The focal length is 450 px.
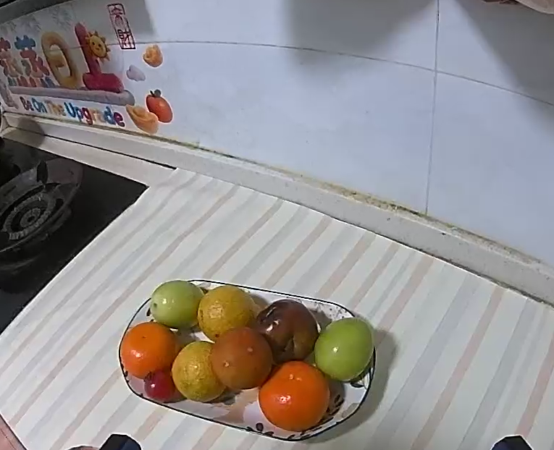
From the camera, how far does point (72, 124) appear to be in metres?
0.931

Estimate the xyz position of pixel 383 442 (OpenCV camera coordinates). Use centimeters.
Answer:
(9.8, 19.9, 37.1)

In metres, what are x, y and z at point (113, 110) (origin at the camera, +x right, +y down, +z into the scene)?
(-0.308, -0.227, 0.796)

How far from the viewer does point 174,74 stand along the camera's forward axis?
2.053 feet

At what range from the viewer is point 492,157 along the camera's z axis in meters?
0.410

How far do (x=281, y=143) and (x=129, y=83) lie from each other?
30.8 cm

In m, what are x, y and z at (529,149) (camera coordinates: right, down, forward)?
(0.235, -0.082, 0.375)

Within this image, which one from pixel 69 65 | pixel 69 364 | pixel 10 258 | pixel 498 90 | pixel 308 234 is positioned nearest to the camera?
pixel 498 90

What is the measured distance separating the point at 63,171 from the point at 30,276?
218 millimetres

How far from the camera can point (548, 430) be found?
34.3 centimetres

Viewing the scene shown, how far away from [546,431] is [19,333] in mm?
668

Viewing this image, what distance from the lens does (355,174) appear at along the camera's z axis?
549 mm

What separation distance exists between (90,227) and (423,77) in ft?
1.769

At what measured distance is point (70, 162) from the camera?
2.504ft

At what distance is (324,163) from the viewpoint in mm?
569

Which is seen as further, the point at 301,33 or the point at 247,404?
the point at 301,33

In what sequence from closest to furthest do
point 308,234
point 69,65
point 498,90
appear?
point 498,90 → point 308,234 → point 69,65

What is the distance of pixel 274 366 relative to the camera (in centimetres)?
39.3

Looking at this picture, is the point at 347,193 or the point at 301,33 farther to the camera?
the point at 347,193

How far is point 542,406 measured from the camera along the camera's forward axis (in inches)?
14.28

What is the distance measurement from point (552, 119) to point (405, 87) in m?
0.146

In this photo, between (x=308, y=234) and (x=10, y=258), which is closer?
(x=308, y=234)

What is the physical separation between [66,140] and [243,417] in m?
0.832
